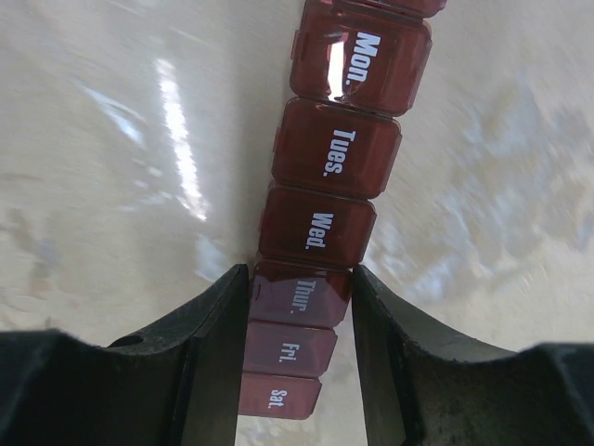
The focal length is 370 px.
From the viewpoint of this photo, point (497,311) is 18cm away.
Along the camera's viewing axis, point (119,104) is 13cm out.
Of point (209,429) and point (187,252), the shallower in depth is point (209,429).
